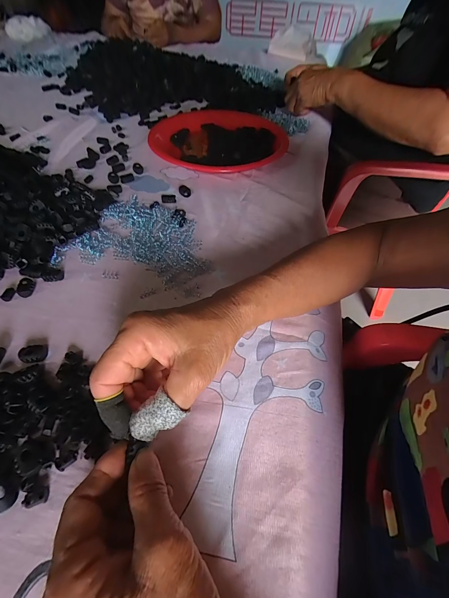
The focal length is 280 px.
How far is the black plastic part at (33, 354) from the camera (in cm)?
26.8
